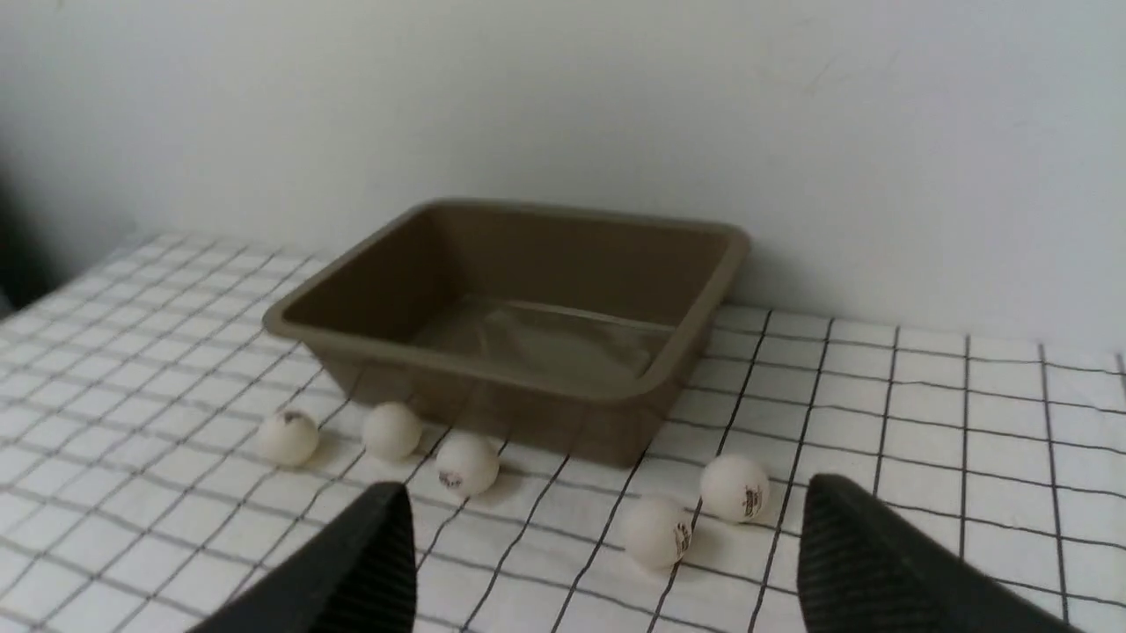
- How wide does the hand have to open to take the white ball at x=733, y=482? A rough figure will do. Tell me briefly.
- Just about 40 mm.
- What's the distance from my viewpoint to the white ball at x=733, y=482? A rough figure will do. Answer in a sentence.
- It's 469 mm away.
